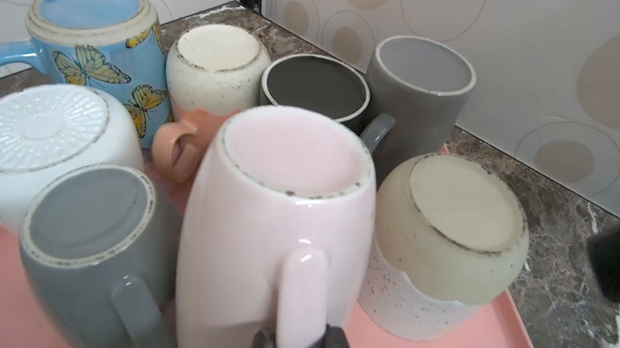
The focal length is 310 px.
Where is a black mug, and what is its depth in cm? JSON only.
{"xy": [314, 93], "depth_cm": 22.3}
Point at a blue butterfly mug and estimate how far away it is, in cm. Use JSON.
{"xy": [96, 44], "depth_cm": 20.7}
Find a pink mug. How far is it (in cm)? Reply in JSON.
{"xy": [265, 227], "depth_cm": 8.6}
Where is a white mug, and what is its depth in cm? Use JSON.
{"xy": [38, 141], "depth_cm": 17.6}
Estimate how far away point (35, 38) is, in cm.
20.7
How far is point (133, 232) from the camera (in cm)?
12.5
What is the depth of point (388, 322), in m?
0.210
